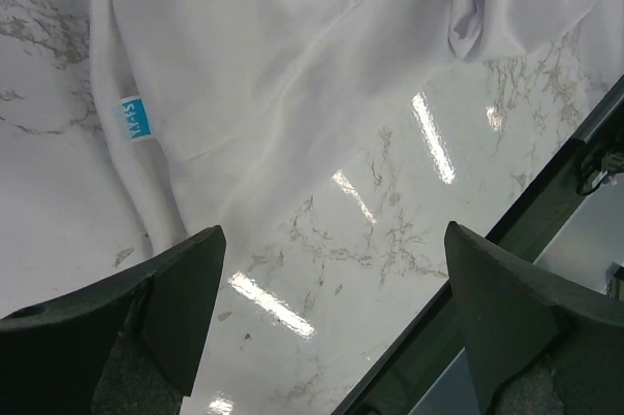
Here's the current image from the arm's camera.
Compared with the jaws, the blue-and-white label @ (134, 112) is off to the left.
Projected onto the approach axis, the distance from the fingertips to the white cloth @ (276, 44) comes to 11.5 cm.
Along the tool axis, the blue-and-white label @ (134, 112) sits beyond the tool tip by 7.5 cm.
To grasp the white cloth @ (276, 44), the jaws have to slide left.
